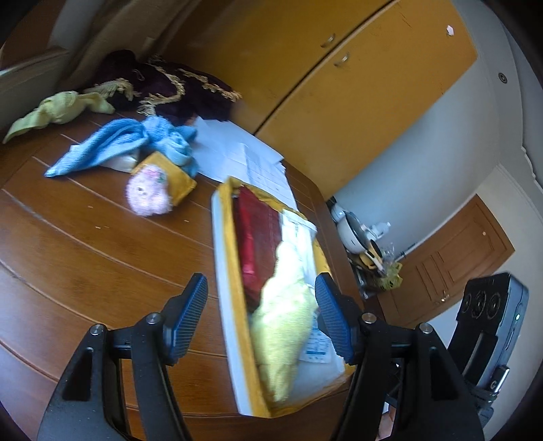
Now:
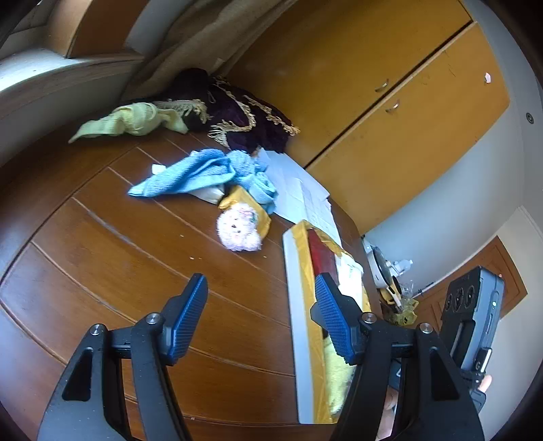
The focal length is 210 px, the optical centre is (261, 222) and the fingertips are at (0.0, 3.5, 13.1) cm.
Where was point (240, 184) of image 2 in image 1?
[157, 149]
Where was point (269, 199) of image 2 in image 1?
[184, 158]
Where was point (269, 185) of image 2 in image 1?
[182, 143]
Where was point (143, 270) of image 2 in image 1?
[50, 243]
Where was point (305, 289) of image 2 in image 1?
[227, 250]
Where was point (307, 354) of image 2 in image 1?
[234, 330]
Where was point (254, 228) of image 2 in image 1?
[162, 189]
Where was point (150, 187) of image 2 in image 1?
[62, 165]
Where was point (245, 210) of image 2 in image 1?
[152, 171]
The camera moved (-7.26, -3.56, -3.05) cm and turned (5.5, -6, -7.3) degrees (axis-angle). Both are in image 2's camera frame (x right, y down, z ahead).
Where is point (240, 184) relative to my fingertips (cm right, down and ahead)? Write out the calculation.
In image 1: (157, 149)
Lens distortion: too large to triangulate
Estimated depth ≈ 30.2 cm
Right of the camera = (x − centre x) × depth ÷ focal length = (240 − 261) × 30.2 ÷ 210 = -3.0 cm
Down from the camera = (y − centre y) × depth ÷ focal length = (184 − 222) × 30.2 ÷ 210 = -5.5 cm
From the fingertips = (right, down, depth) − fingertips = (-3.0, -5.5, 30.2) − (0.0, 3.5, 13.1) = (-3.0, -9.0, 17.1) cm
If I closed now, would that point be between the fingertips? no
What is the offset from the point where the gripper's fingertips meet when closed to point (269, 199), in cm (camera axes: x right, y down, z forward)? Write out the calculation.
In image 1: (184, 158)
Lens distortion: too large to triangulate
Estimated depth ≈ 28.7 cm
Right of the camera = (x − centre x) × depth ÷ focal length = (269 − 261) × 28.7 ÷ 210 = 1.1 cm
Down from the camera = (y − centre y) × depth ÷ focal length = (199 − 222) × 28.7 ÷ 210 = -3.1 cm
From the fingertips = (right, down, depth) − fingertips = (1.1, -3.1, 28.7) − (0.0, 3.5, 13.1) = (1.1, -6.6, 15.6) cm
If I closed now, would that point be between the fingertips? no
